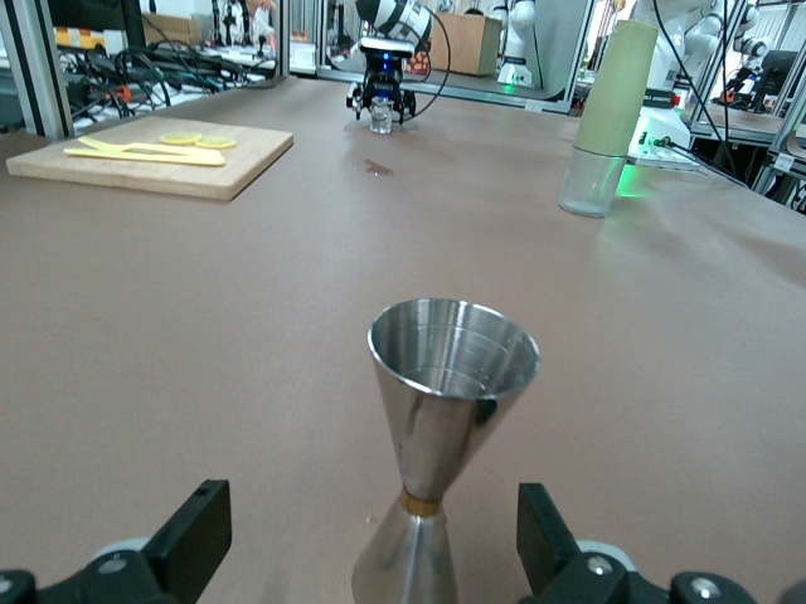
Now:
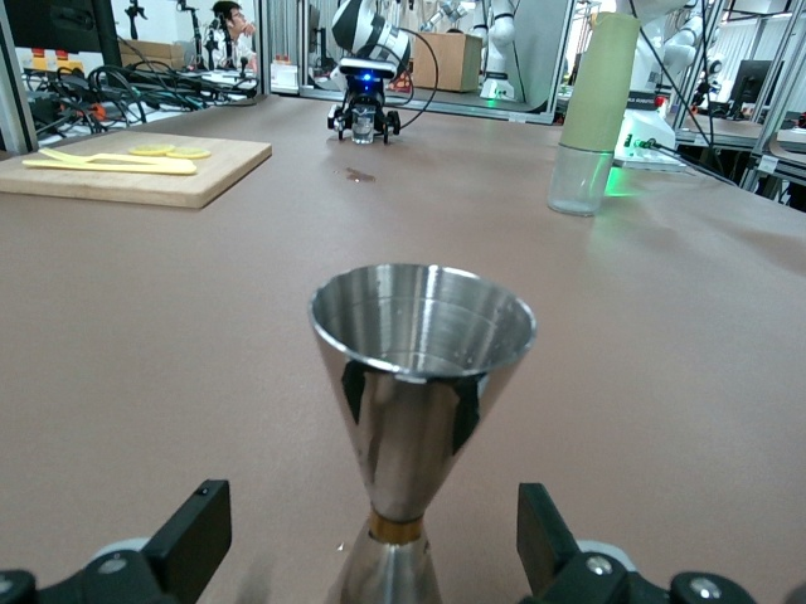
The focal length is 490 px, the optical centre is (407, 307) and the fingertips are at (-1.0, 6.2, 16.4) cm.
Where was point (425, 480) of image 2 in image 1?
[445, 471]
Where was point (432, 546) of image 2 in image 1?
[448, 521]
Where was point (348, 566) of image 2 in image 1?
[380, 534]
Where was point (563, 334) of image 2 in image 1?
[568, 335]
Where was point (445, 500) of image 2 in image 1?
[458, 484]
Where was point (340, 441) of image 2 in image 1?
[362, 433]
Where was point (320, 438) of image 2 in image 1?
[343, 429]
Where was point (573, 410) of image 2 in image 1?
[572, 409]
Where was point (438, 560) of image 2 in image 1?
[452, 534]
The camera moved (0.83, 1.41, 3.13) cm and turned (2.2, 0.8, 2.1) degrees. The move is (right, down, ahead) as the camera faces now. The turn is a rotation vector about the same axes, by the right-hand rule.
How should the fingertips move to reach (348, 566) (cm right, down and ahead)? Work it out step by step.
Match in image 1: (380, 534)
Lens distortion: small
With the camera's turn undone = (380, 534) rotated by (-2.2, -0.8, -2.1) degrees = (381, 558)
Disparity in x = 381 - 348 = 33 px
Pixels from centre = 381 - 407 = -26 px
Depth = (focal length × move right - pixels from centre × move ahead) / disparity = (490 × 0.83 - (-26) × 3.13) / 33 = (406.7 - (-81.38)) / 33 = 488.08 / 33 = 14.8 cm
Right of the camera = (x - centre x) × depth / focal length = (348 - 407) × 14.8 / 490 = -1.8 cm
Down from the camera = (y - centre y) × depth / focal length = (566 - 307) × 14.8 / 490 = 7.8 cm
From the fingertips = (right, down, depth) - fingertips = (-1.8, 7.8, 14.8) - (-1.0, 6.2, 16.4) = (-0.8, 1.6, -1.6) cm
Between the fingers? maybe
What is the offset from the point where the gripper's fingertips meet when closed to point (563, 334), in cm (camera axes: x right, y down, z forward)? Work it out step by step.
Match in image 1: (568, 335)
Lens distortion: small, but the parallax is too slight for a reliable depth
Depth by eye ≈ 34.4 cm
Right of the camera = (x - centre x) × depth / focal length = (563 - 407) × 34.4 / 490 = 11.0 cm
Down from the camera = (y - centre y) × depth / focal length = (334 - 307) × 34.4 / 490 = 1.9 cm
From the fingertips = (right, down, depth) - fingertips = (11.0, 1.9, 34.4) - (-1.0, 6.2, 16.4) = (12.0, -4.3, 18.0) cm
Between the fingers? no
